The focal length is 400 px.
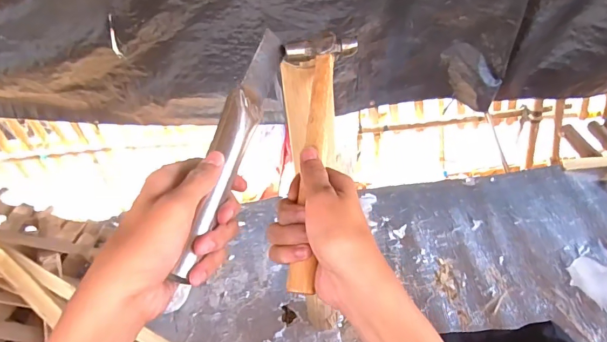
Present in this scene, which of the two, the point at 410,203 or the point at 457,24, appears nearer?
the point at 410,203

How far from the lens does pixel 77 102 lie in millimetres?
1492

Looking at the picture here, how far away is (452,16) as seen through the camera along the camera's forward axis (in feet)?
3.886

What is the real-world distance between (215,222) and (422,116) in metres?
1.374

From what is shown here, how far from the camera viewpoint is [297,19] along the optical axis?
1.104 metres

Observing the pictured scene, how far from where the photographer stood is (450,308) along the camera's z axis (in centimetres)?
74.3

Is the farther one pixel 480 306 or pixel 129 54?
pixel 129 54

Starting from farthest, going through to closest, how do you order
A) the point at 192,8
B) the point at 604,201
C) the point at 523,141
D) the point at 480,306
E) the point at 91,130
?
the point at 91,130, the point at 523,141, the point at 192,8, the point at 604,201, the point at 480,306

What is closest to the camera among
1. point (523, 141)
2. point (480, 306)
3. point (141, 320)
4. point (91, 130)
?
point (141, 320)

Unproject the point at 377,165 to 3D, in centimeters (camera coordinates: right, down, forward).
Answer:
(33.4, -2.8, 177.9)

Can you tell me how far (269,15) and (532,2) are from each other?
0.783 metres

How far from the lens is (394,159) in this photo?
1.738m

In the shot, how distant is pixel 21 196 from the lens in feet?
6.628

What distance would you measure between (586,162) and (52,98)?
167.8cm

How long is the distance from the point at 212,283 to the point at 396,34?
91.8 centimetres

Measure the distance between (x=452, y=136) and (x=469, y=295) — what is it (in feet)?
3.530

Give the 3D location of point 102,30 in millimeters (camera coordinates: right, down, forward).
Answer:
(-589, -416, 1223)

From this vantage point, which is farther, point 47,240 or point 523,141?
point 523,141

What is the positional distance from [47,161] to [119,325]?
187.4 cm

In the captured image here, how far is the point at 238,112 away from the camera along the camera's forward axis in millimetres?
379

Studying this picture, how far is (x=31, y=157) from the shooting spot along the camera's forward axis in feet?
6.030

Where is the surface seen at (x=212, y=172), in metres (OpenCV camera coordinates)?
(-0.073, 0.001, 0.334)

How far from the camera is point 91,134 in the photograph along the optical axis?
1.747 metres
